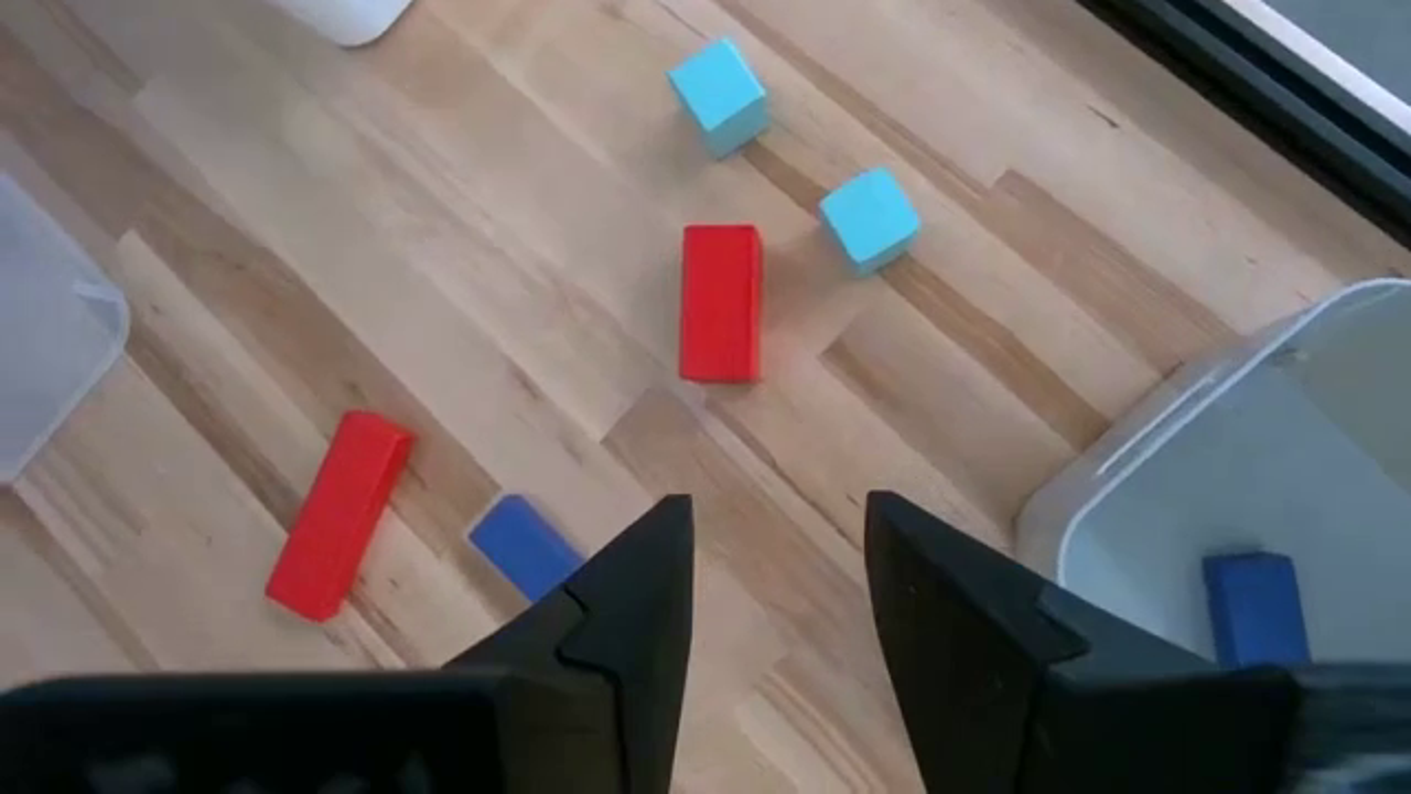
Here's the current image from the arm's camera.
For the purple-blue block at (x=516, y=539) versus the small teal block at (x=717, y=87) in the camera frame, the vertical direction is down.
If the robot picked up the red block at (x=331, y=537), it would carry it to the small teal block at (x=717, y=87) by moving it to the right in the frame.
the on-screen vertical direction for getting the small teal block at (x=717, y=87) to the red block at (x=331, y=537) is down
